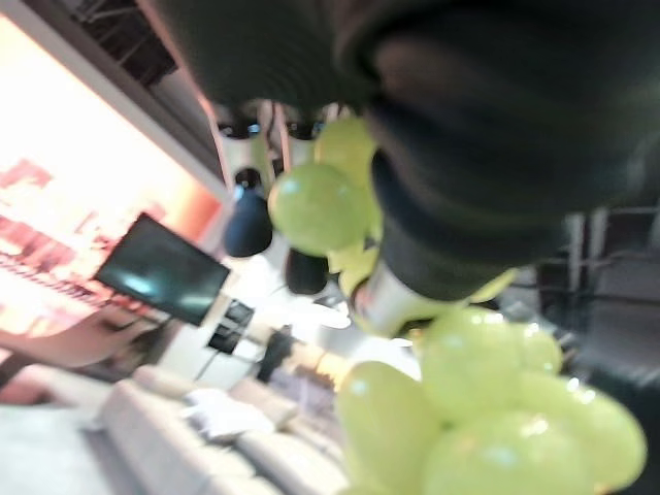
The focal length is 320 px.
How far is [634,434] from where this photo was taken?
0.07m

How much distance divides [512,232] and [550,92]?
0.02m

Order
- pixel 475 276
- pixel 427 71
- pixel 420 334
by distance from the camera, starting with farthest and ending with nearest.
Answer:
pixel 420 334, pixel 475 276, pixel 427 71

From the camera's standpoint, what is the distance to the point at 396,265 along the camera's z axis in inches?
2.91

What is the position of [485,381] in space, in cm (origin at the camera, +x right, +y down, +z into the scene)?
(3.5, 2.8, 7.7)

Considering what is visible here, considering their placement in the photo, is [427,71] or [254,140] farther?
[254,140]

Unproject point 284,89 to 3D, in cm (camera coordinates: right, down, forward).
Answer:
(-1.0, -3.3, 5.9)

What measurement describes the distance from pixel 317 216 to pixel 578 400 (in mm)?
81

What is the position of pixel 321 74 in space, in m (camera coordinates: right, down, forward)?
(-0.003, -0.032, 0.054)

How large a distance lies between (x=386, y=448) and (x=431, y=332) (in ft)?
0.11

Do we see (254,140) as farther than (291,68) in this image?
Yes

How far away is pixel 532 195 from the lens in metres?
0.04

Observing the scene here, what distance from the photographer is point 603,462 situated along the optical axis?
0.06m

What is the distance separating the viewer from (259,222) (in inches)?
4.83

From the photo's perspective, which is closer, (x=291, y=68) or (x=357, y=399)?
(x=291, y=68)

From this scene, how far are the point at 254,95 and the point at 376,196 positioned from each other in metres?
0.03

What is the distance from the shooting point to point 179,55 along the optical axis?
0.06 metres

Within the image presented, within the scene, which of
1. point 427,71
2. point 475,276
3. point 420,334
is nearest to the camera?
point 427,71

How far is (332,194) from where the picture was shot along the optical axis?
10.0cm

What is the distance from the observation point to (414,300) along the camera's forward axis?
84mm

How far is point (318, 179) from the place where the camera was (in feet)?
0.33

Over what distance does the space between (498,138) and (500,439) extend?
2.33 inches
